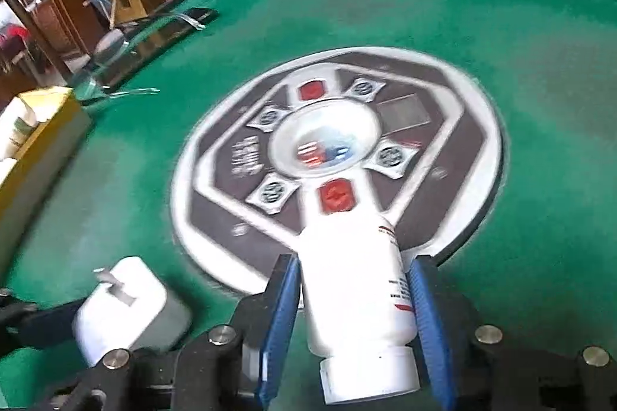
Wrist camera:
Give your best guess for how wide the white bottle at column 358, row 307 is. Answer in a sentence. My estimate is 33 mm.
